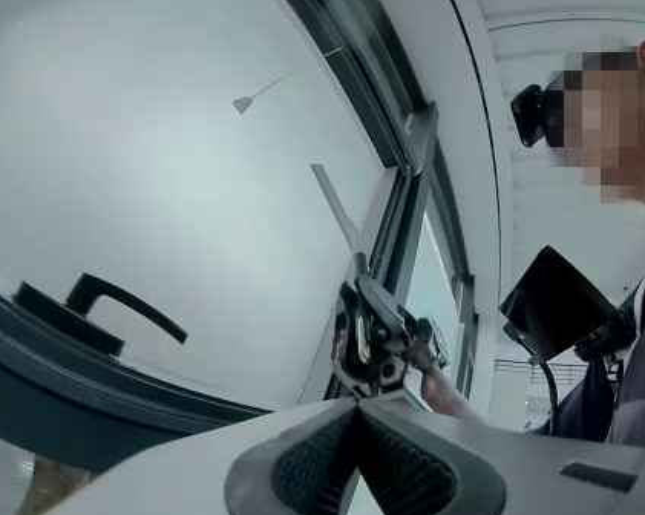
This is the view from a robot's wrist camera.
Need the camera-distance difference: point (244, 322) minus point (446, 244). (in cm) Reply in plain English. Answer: I'd say -142.9 centimeters.
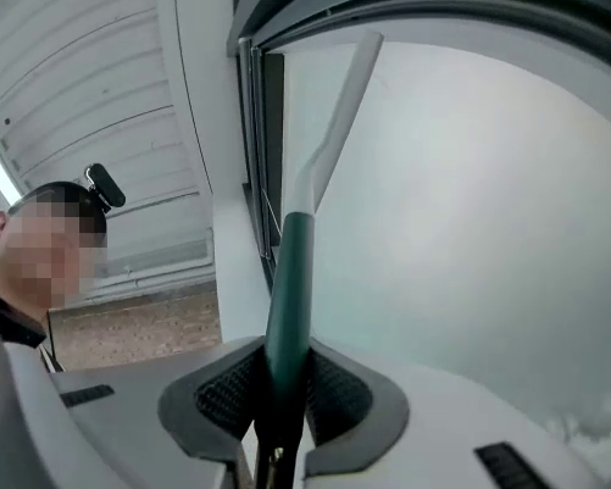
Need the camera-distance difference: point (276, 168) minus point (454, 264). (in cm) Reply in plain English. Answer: I'd say 45.9 centimeters.
